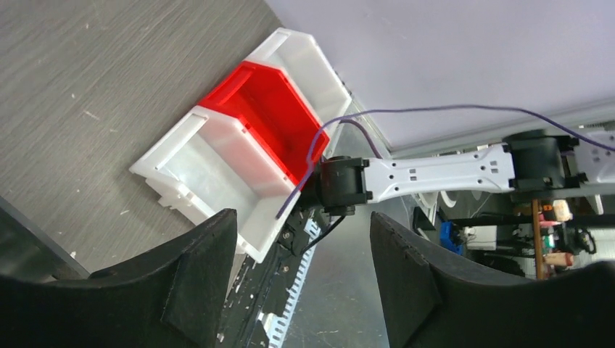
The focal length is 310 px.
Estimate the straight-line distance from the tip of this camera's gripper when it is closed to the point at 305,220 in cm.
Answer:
41.7

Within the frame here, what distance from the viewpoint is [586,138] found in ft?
1.262

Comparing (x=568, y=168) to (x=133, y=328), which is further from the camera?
(x=568, y=168)

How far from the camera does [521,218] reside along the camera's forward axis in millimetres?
3157

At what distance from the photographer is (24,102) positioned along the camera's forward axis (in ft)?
1.002

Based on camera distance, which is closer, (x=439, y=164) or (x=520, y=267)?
(x=439, y=164)

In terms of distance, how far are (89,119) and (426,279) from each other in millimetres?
389

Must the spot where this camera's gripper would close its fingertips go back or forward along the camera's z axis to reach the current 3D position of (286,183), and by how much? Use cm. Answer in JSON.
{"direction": "forward", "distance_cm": 29.2}

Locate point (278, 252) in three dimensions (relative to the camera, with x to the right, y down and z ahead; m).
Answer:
(-0.046, 0.124, 0.509)

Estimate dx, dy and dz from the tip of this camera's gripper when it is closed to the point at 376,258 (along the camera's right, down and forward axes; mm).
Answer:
(32, 17, -17)

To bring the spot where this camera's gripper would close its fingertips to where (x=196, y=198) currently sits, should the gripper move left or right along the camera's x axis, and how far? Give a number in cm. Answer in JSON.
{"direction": "left", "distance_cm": 11.8}

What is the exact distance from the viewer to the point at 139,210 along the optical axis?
1.210 ft

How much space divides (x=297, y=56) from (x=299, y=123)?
0.458ft

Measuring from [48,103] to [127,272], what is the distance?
1.146ft

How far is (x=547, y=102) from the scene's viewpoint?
62.1 centimetres

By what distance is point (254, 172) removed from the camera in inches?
17.84

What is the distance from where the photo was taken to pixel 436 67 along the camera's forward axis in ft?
2.056

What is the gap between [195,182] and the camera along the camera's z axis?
0.423 metres

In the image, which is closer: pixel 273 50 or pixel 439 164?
pixel 439 164

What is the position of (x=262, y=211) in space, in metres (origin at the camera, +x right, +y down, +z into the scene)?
(-0.066, 0.052, 0.465)

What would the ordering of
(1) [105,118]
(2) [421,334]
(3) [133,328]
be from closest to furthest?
1. (3) [133,328]
2. (2) [421,334]
3. (1) [105,118]

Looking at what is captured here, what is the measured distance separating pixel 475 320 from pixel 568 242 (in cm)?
345.1

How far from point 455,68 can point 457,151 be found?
22.2cm

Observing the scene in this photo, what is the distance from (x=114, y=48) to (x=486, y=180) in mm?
498

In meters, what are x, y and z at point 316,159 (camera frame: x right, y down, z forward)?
(0.015, -0.027, 0.503)

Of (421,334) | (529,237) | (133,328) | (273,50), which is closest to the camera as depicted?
(133,328)

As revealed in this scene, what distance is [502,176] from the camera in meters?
0.407
